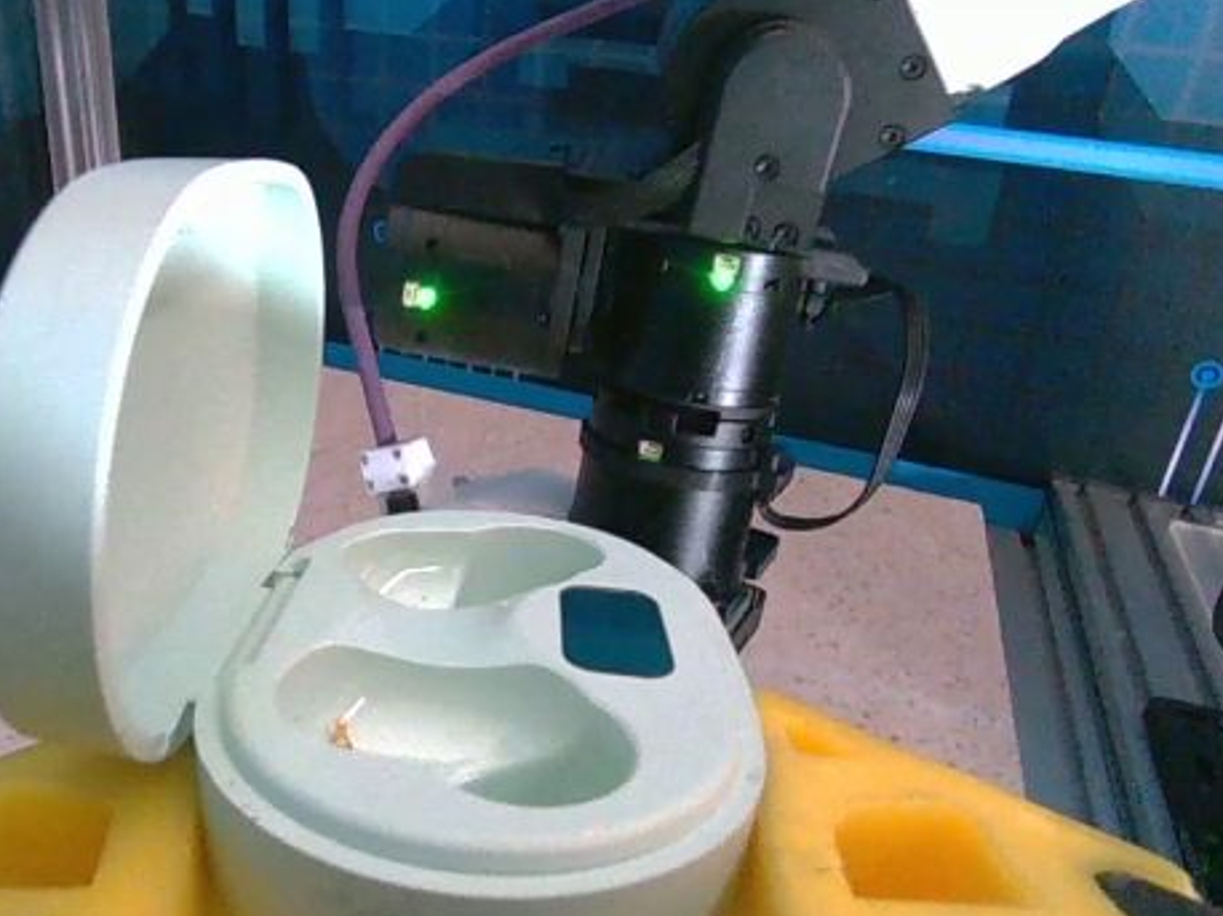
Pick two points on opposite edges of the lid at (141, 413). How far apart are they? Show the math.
Real size: about 3.6 cm
Edge pixels: (87, 742), (184, 160)
Apparent size = sqrt((184 - 87)^2 + (742 - 160)^2) = 590 px
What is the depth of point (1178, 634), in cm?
52.2
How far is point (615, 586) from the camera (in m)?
0.09
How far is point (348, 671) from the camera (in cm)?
7.5
